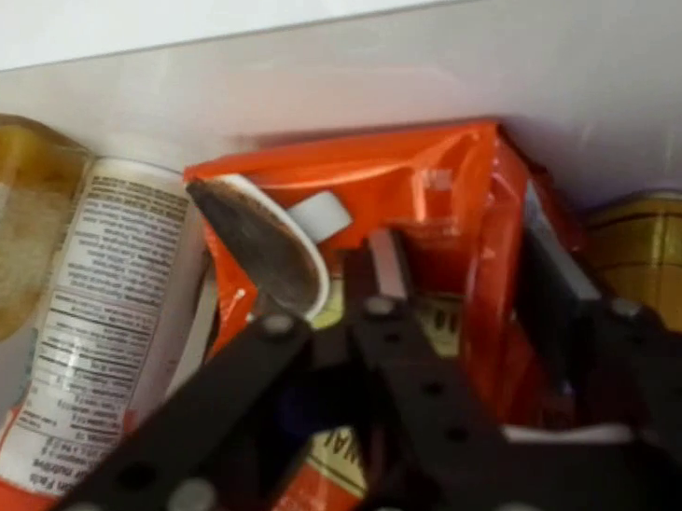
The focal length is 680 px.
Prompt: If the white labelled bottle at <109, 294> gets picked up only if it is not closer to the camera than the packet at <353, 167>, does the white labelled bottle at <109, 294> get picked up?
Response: yes

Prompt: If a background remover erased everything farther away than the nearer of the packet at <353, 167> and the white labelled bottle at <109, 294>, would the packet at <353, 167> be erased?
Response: no

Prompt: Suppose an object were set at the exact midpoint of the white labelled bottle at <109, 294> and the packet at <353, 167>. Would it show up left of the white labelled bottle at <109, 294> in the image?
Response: no

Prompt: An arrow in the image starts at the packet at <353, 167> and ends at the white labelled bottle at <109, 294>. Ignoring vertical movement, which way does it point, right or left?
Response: left

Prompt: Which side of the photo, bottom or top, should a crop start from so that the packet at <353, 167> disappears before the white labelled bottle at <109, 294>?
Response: top

